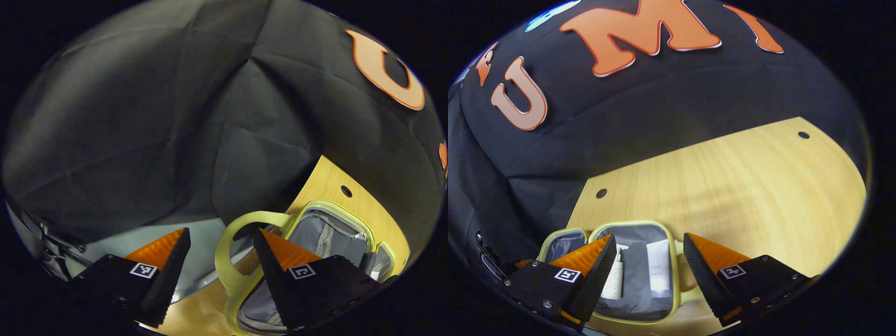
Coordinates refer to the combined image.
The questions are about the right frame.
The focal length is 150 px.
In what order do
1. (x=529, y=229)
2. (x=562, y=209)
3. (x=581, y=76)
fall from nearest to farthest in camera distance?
(x=581, y=76) < (x=529, y=229) < (x=562, y=209)

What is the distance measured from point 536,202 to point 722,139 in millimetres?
908

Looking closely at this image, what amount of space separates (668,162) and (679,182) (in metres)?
0.114

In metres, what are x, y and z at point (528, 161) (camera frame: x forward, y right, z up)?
(0.406, -0.591, 0.040)

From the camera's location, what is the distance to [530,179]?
1.565 ft

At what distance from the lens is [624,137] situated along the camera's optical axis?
466 mm

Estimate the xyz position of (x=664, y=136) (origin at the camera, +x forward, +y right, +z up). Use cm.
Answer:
(50.3, -2.2, 12.1)

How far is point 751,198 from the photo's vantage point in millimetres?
339

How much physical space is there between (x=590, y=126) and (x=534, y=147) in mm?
259

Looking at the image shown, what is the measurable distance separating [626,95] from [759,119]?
501 mm

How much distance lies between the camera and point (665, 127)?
18.38 inches

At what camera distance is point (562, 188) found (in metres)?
0.581

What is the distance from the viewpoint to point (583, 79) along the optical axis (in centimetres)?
27.3

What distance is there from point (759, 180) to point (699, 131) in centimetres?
27.3

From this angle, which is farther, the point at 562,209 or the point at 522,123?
the point at 562,209

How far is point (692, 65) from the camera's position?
30.3 cm

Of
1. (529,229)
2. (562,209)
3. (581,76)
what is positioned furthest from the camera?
(562,209)

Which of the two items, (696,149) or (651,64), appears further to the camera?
(696,149)

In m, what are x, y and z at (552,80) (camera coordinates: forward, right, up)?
(0.240, -0.307, 0.283)

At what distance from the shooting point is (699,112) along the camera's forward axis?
1.451 ft

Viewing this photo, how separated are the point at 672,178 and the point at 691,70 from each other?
368 millimetres

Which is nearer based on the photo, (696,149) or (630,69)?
(630,69)

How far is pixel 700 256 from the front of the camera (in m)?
0.099
